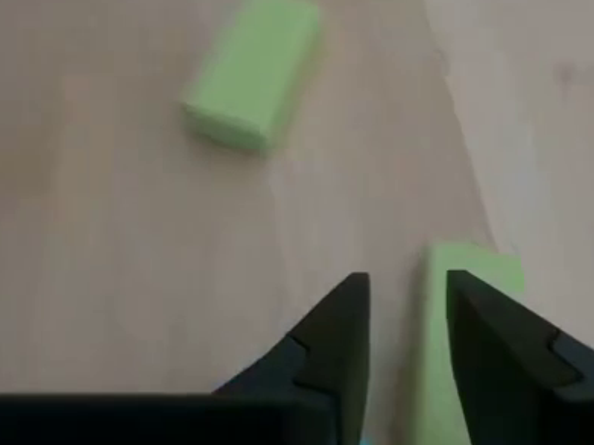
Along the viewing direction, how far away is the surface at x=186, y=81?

~0.180m.

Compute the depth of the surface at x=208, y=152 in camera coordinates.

~0.169m.

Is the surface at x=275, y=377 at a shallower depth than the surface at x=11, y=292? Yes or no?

Yes.

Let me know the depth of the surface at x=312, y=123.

~0.174m.

